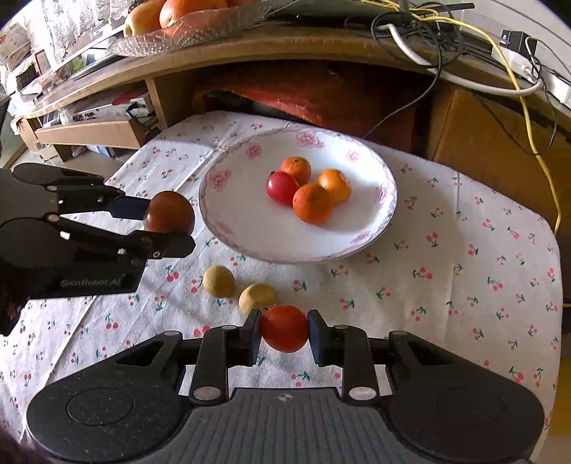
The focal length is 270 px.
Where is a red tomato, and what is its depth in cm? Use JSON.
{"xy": [284, 327], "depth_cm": 13.5}
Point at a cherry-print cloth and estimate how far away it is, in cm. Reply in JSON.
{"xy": [463, 270], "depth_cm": 20.2}
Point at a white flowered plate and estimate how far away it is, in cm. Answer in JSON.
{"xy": [236, 210], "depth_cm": 24.9}
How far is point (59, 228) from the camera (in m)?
0.104
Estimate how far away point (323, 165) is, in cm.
28.0
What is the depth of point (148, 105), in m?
0.348
